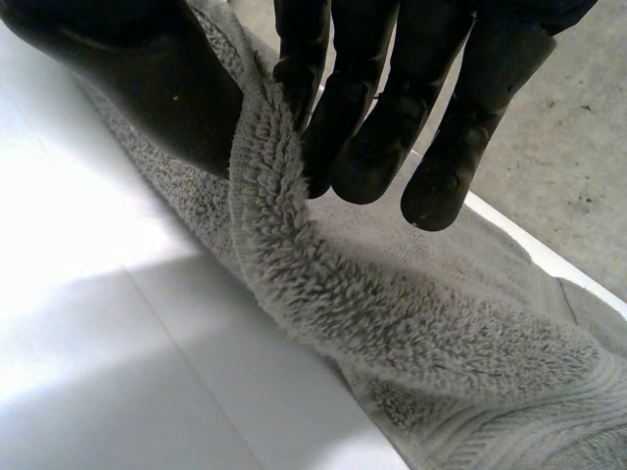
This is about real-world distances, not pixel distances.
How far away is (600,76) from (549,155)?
106mm

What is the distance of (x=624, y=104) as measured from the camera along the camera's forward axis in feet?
1.528

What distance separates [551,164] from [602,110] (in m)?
0.083

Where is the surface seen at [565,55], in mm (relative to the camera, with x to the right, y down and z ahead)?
(331, -228, 494)

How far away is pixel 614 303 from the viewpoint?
1.550 ft

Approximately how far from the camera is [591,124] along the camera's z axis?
0.487 m

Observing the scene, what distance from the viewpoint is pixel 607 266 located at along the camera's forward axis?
493 mm

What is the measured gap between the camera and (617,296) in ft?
1.606

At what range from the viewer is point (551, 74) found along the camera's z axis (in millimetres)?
506

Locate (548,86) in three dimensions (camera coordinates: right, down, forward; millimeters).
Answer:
(317, -194, 510)

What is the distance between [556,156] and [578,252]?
0.432ft

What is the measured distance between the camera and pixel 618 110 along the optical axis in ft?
1.541

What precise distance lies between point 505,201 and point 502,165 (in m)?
0.051

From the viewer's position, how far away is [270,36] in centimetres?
78.2

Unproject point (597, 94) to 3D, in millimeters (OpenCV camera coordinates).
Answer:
(361, -173, 480)

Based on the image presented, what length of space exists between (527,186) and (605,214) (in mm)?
98

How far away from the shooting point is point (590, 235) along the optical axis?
0.501 meters
